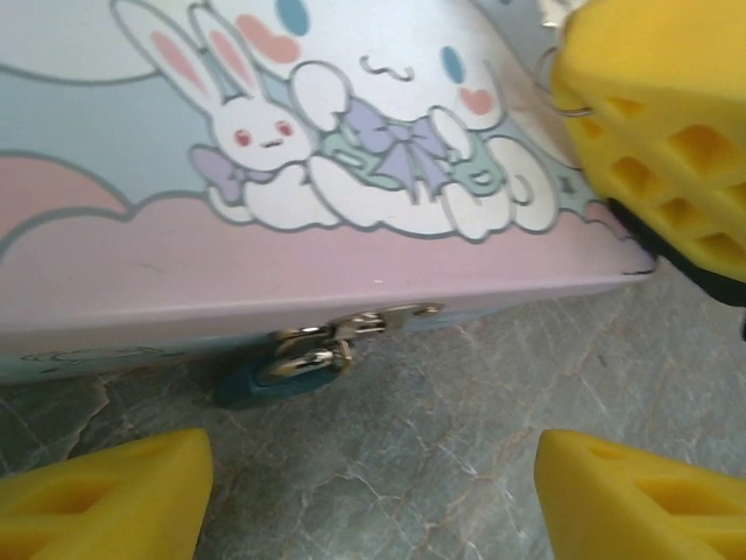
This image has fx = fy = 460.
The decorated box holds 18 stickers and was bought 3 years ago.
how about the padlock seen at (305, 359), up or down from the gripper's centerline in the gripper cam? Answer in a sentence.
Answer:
For pointing at the padlock seen at (305, 359), the required shift in the wrist image is up.
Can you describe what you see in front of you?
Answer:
A pastel box decorated with white cartoon characters, one of them a rabbit with long ears, sits on a grey-green marbled surface. A metal latch on its front edge has a lock with a teal body hanging from it. Yellow gripper fingers show at the bottom corners, and another yellow gripper-like part reaches in at the upper right.
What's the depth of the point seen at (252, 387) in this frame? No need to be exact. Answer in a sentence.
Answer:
The camera is separated from the point seen at (252, 387) by 0.10 m.
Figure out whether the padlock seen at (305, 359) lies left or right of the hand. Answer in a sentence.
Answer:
To line up with the padlock seen at (305, 359), the gripper must shift left.
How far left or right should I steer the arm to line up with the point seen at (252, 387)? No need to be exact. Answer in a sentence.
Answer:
I need to move sideways to line up with the point seen at (252, 387), and the move is 0.03 m left.
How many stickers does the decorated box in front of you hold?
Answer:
The decorated box holds 18 stickers.
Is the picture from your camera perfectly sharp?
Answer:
No, it looks a bit soft and grainy, with some blur around the lock.
